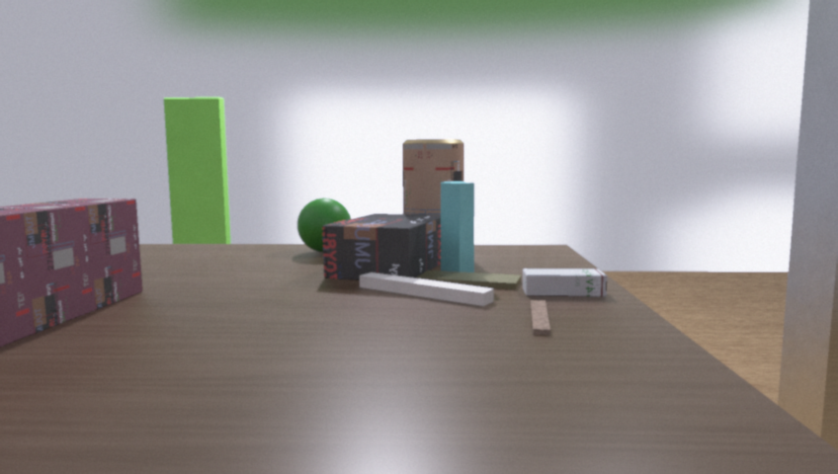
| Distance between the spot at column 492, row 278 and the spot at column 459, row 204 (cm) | 7 |
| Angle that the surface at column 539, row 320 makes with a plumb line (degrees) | 90 |
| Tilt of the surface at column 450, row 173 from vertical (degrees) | 0 |
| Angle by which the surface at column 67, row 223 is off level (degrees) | 90 |
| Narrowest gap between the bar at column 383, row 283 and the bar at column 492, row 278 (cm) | 2 |
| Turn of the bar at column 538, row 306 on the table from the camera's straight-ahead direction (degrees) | 10 |
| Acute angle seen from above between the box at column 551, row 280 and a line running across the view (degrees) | 4 |
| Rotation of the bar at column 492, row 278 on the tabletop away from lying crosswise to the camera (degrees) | 17 |
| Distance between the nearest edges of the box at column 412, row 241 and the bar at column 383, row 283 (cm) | 1 |
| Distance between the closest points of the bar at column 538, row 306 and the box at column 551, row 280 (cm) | 3 |
